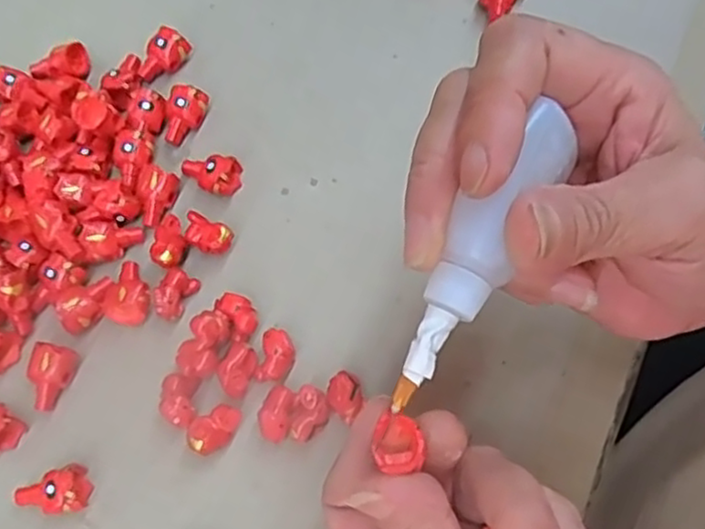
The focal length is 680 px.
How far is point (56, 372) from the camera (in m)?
0.257
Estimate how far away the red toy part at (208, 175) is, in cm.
29.3
